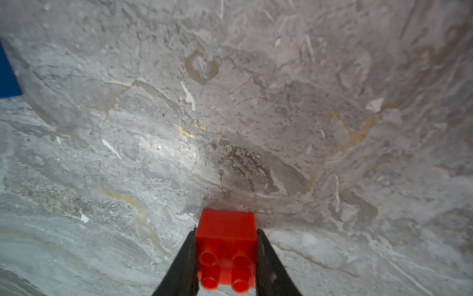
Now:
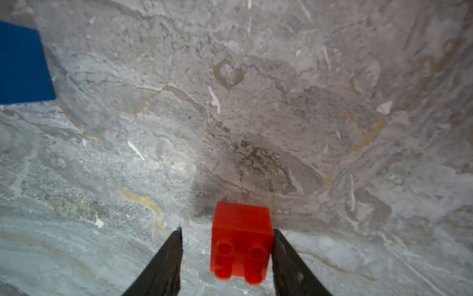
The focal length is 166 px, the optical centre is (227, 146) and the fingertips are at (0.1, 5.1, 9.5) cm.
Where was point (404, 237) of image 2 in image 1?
[390, 238]
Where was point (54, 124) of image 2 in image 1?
[25, 122]
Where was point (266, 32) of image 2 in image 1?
[241, 19]
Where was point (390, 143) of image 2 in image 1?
[379, 143]
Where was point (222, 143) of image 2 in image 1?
[199, 142]
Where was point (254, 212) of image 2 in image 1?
[237, 218]
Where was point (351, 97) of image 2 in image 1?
[337, 93]
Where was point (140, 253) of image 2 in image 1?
[127, 247]
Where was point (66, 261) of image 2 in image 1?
[58, 252]
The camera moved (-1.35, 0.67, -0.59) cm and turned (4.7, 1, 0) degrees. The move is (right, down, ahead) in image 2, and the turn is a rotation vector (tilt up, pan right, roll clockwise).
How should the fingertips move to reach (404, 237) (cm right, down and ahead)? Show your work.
Same point in image 1: (390, 238)
Lens distortion: small
Without the rotation = (390, 238) rotated by (-4.7, -1, 0) degrees = (392, 255)
Shift in y = 255 - 237 = 18 px
Pixels from centre = 255 - 146 = 109 px
Depth = (focal length · move down - pixels from centre · move ahead) / shift = (166 · 0.67 - 109 · (-0.59)) / 18 = (111.22 - (-64.31)) / 18 = 175.53 / 18 = 9.8 cm
Right of the camera ≈ 10.6 cm
Down from the camera ≈ 5.0 cm
From the fingertips = (right, down, depth) - fingertips = (10.6, 5.0, 9.8) - (0.1, 5.1, 9.5) = (10.5, -0.1, 0.3) cm
If I closed now, would that point be between the fingertips? no
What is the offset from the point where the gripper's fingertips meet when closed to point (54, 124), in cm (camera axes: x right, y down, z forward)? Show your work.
Same point in image 1: (25, 122)
Lens distortion: small
Without the rotation = (25, 122) rotated by (-4.7, -1, 0) degrees = (19, 135)
Shift in x = 19 - 54 = -35 px
Pixels from centre = 19 - 227 = -208 px
Depth = (focal length · move right - pixels from centre · move ahead) / shift = (166 · (-1.35) - (-208) · (-0.59)) / (-35) = (-224.1 - 122.72) / (-35) = -346.82 / (-35) = 9.9 cm
Right of the camera = (x - centre x) · depth / focal length = (54 - 227) · 9.9 / 166 = -10.3 cm
Down from the camera = (y - centre y) · depth / focal length = (124 - 146) · 9.9 / 166 = -1.3 cm
From the fingertips = (right, down, depth) - fingertips = (-10.3, -1.3, 9.9) - (0.1, 5.1, 9.5) = (-10.4, -6.4, 0.4) cm
If I closed now, would that point be between the fingertips? no
